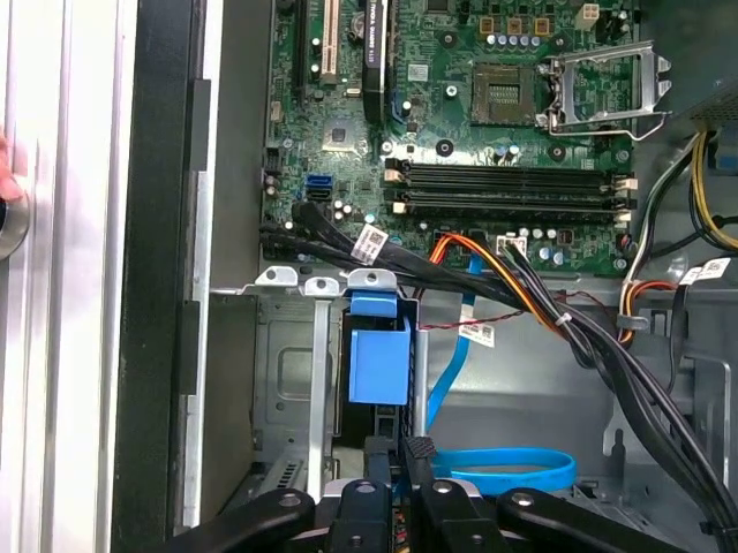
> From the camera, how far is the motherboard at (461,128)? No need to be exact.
Around 0.31 m.
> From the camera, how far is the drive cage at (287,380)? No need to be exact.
Around 0.32 m.
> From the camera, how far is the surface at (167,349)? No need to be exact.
Around 0.15 m.
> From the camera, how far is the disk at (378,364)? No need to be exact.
Around 0.16 m.
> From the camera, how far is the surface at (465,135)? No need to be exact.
Around 0.31 m.
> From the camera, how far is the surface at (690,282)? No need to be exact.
Around 0.24 m.
